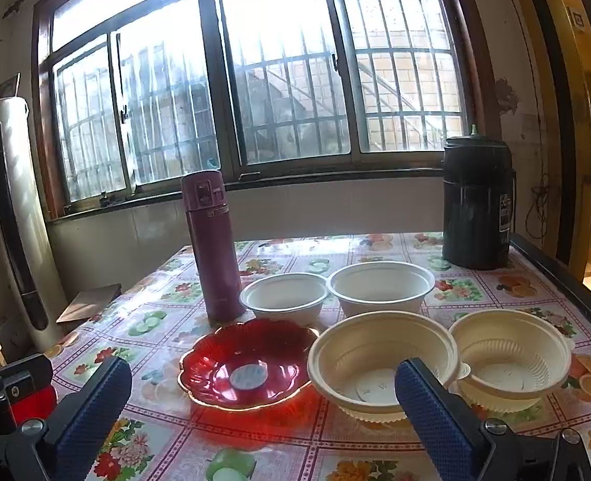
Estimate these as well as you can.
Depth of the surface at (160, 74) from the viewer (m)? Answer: 1.53 m
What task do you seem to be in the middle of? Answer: It isn't clear, as your gripper is open and empty in front of a table of bowls and flasks, though you may be about to pick one up.
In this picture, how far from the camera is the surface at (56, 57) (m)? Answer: 1.48 m
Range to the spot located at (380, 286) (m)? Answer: 0.48 m
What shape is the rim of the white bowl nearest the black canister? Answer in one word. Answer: Round
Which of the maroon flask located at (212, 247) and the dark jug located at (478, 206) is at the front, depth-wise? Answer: the maroon flask
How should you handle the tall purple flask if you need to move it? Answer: Grip it firmly around its body and keep it upright so it doesn't tip over.
